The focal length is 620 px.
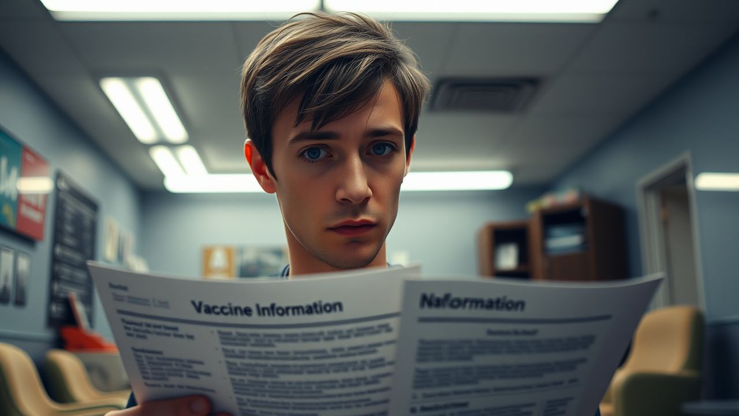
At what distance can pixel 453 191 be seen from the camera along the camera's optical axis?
22.5 feet

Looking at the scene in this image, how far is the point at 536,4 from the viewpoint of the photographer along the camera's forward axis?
317 centimetres

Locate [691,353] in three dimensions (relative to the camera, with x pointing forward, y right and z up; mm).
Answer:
(3643, 1890, -851)

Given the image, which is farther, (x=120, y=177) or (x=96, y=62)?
(x=120, y=177)

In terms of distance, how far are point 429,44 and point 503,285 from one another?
3.10m

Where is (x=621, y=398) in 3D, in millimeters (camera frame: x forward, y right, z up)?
(3385, 1372, -1036)

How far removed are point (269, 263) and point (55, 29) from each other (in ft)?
12.7

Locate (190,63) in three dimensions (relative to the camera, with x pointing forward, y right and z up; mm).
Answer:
(3719, -1073, 862)

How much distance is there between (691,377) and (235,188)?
4.47 m

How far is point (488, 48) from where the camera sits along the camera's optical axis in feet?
11.8

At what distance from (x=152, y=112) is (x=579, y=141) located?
11.5 feet

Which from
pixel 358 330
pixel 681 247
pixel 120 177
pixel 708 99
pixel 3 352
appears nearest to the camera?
pixel 358 330

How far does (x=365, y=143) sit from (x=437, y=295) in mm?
290

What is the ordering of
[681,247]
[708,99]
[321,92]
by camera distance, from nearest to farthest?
1. [321,92]
2. [708,99]
3. [681,247]

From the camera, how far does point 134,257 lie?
642 cm

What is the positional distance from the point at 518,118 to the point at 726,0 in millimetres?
1799

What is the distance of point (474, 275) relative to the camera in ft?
22.8

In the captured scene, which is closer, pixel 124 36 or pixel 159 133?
pixel 124 36

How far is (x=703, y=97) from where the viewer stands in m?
3.87

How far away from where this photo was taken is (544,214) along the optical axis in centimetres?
560

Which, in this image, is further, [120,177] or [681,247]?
[120,177]

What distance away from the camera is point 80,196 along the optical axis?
4.86m

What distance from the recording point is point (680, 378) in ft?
11.5
